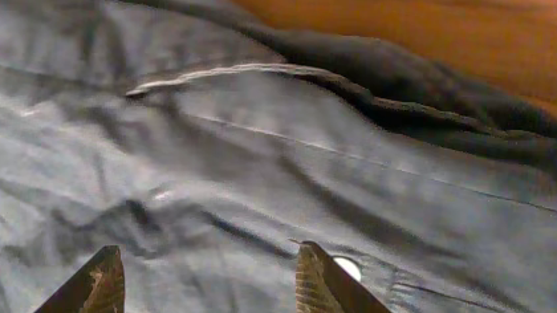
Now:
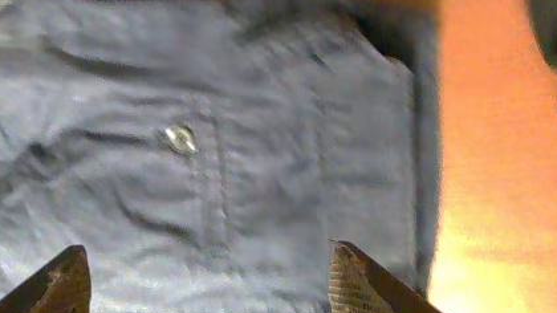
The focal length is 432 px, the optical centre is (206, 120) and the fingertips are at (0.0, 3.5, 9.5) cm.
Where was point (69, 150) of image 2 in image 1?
[183, 229]
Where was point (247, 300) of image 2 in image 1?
out of view
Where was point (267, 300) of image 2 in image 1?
out of view
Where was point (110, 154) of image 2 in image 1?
[240, 256]
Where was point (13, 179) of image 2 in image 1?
[98, 236]
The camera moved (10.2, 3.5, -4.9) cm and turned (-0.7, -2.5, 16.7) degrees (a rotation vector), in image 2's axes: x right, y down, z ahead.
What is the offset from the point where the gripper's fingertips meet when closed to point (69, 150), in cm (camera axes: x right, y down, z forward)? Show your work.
In image 1: (183, 229)
Lens distortion: small
Corrected for the turn = (183, 229) rotated by (0.7, 2.5, -16.7) degrees = (233, 223)
Parallax in x = 233 − 69 = 164 px
Pixels from centre = 233 − 206 = 27 px
Depth = (focal length × move right − pixels from centre × move ahead) / parallax = (432 × 10.2 − 27 × (-4.9)) / 164 = (4406.4 − (-132.3)) / 164 = 4538.7 / 164 = 27.7 cm
Right of the camera = (x − centre x) × depth / focal length = (69 − 206) × 27.7 / 432 = -8.8 cm
Down from the camera = (y − centre y) × depth / focal length = (150 − 120) × 27.7 / 432 = 1.9 cm
From the fingertips = (right, down, depth) − fingertips = (-8.8, 1.9, 27.7) − (0.0, 3.5, 9.5) = (-8.8, -1.6, 18.2) cm
Between the fingers? no
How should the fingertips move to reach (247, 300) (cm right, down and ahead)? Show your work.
In image 1: out of view, so can't triangulate
Estimated depth ≈ 25.5 cm
Right of the camera = (x − centre x) × depth / focal length = (247 − 206) × 25.5 / 432 = 2.4 cm
Down from the camera = (y − centre y) × depth / focal length = (300 − 120) × 25.5 / 432 = 10.6 cm
From the fingertips = (right, down, depth) − fingertips = (2.4, 10.6, 25.5) − (0.0, 3.5, 9.5) = (2.4, 7.1, 16.0) cm
Between the fingers? no
